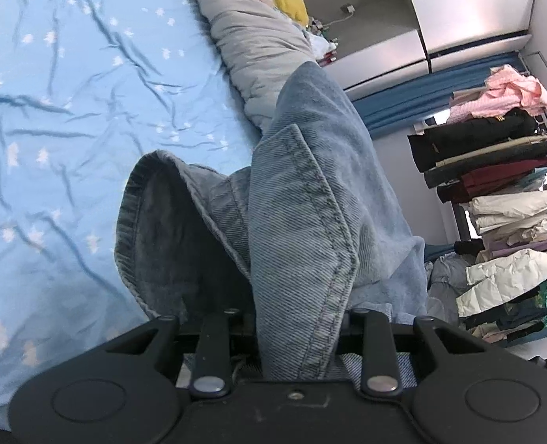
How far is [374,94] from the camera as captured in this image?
89.87 inches

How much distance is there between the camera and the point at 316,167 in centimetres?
10.7

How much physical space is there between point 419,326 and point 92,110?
0.522 m

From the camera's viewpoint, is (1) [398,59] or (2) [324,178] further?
(1) [398,59]

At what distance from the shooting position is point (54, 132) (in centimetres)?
33.5

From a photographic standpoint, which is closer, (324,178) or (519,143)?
(324,178)

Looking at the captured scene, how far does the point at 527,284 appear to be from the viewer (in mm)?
1063

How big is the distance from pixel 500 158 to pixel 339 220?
1613 millimetres

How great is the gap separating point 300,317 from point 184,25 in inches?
32.37

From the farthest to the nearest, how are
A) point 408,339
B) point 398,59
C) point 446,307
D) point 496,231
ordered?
1. point 398,59
2. point 446,307
3. point 496,231
4. point 408,339

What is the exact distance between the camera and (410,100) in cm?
213.7

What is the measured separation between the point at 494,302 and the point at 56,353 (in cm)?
172.0

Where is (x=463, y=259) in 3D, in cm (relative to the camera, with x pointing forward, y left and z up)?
(171.5, -130.6, -25.0)

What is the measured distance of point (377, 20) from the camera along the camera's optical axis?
1.644 meters

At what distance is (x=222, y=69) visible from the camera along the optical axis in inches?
28.49

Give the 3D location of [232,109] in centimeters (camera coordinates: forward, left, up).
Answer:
(72.5, 11.1, 29.3)

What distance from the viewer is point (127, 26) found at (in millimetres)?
479
